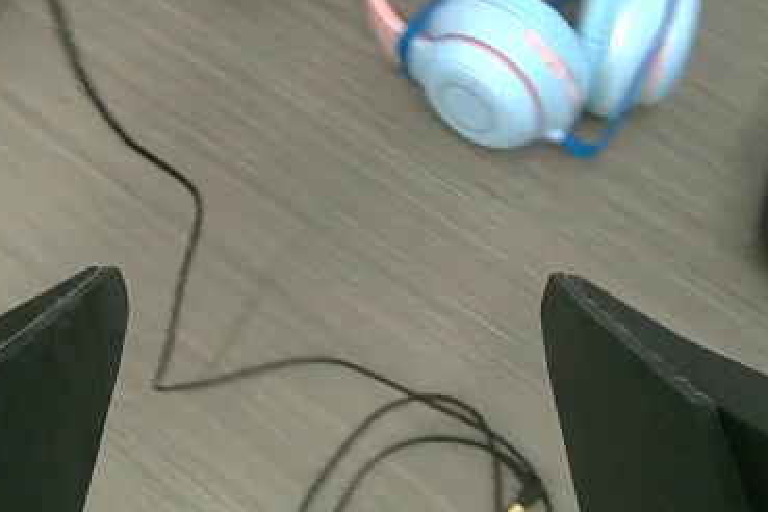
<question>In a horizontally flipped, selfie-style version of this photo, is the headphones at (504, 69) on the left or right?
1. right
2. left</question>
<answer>2. left</answer>
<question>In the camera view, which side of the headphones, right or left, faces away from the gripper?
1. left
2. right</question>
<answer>2. right</answer>
